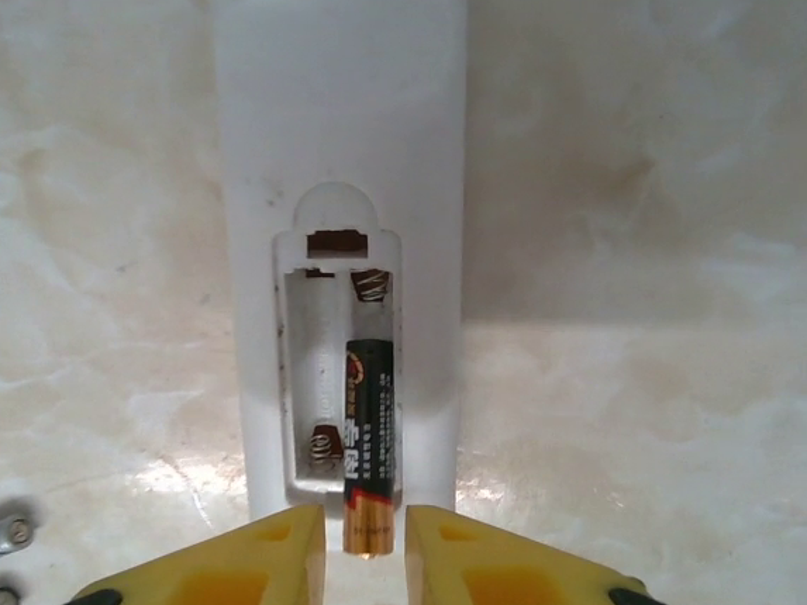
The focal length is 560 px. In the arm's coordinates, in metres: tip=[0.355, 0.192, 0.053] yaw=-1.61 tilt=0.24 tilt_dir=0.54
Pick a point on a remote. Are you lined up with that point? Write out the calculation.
Remote: at (334, 120)
Going straight down, the gripper lands at: (378, 467)
Error right in the image ≈ -0.009 m
Error up in the image ≈ 0.069 m
Image right, in the arm's axes = (cos(yaw), sin(yaw)) = (cos(-1.61), sin(-1.61)) = (-0.039, -0.999)
Image up, in the arm's axes = (-sin(yaw), cos(yaw)) = (0.999, -0.039)
Move = error right × image right + error up × image up = -0.009 × (-0.039, -0.999) + 0.069 × (0.999, -0.039) = (0.069, 0.006) m
Goal = tip + move = (0.355, 0.192) + (0.069, 0.006) = (0.424, 0.198) m
Length of the move = √(0.069² + 0.006²) = 0.069 m
Lined up (within 0.02 m)? 0.069 ≥ 0.02, so no
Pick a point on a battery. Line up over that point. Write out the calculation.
Battery: at (369, 401)
Going straight down, the gripper lands at: (378, 467)
Error right in the image ≈ -0.003 m
Error up in the image ≈ 0.014 m
Image right, in the arm's axes = (cos(yaw), sin(yaw)) = (cos(-1.61), sin(-1.61)) = (-0.039, -0.999)
Image up, in the arm's axes = (-sin(yaw), cos(yaw)) = (0.999, -0.039)
Move = error right × image right + error up × image up = -0.003 × (-0.039, -0.999) + 0.014 × (0.999, -0.039) = (0.014, 0.002) m
Goal = tip + move = (0.355, 0.192) + (0.014, 0.002) = (0.369, 0.194) m
Length of the move = √(0.014² + 0.002²) = 0.014 m
Lined up to begin with (within 0.02 m)? 0.014 < 0.02, so yes
